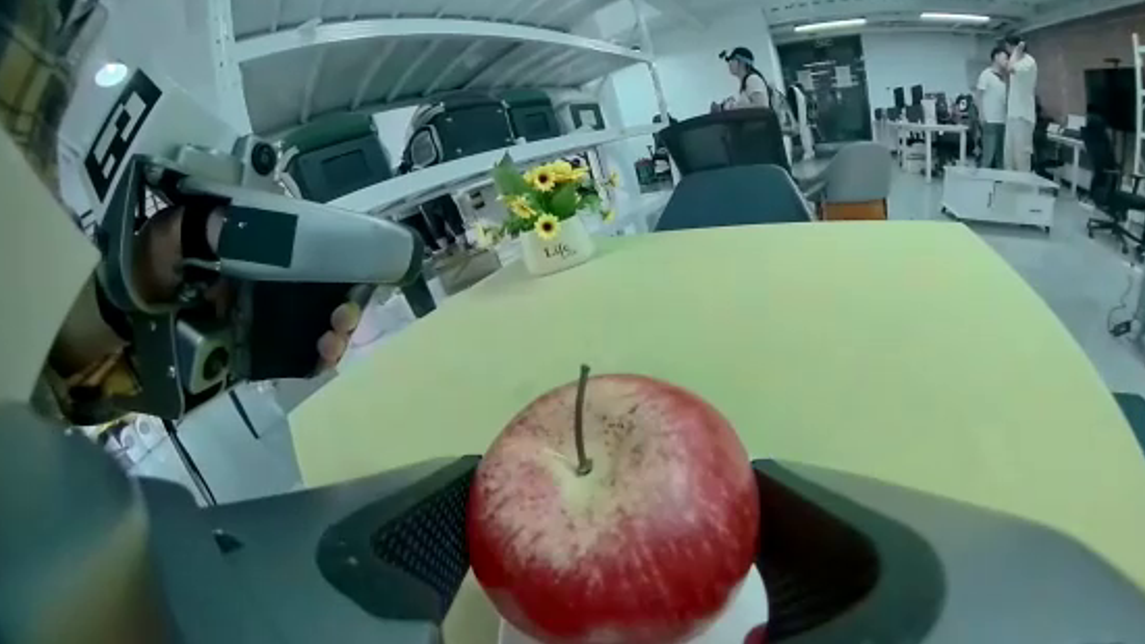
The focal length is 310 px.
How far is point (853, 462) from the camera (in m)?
0.136
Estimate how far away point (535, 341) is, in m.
0.343
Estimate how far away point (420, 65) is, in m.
0.836
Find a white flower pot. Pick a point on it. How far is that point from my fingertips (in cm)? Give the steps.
Where the fingertips would meet: pixel (593, 458), depth ~ 10.7 cm
White flower pot: pixel (572, 248), depth ~ 50.9 cm
Ahead = object depth - fingertip depth = 50.9 - 10.7 = 40.2 cm
Right of the fingertips ~ -5.9 cm
Down from the fingertips ~ -15.6 cm
Distance = sqrt(ahead**2 + right**2 + down**2) = sqrt(40.2**2 + (-5.9)**2 + (-15.6)**2) = 43.5 cm
